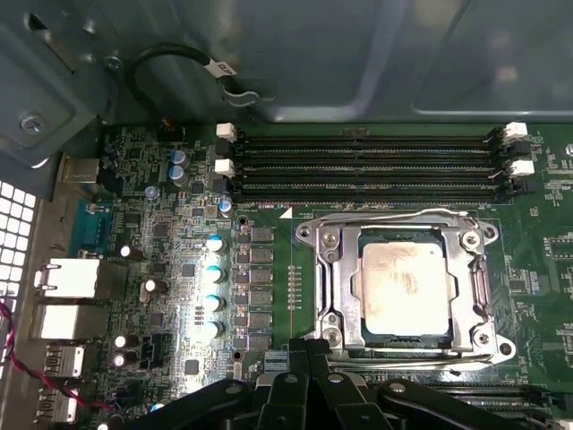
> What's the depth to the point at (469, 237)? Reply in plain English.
Roughly 0.174 m.
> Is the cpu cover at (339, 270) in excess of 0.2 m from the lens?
No
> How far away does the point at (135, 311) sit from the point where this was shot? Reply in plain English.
The depth is 0.175 m.
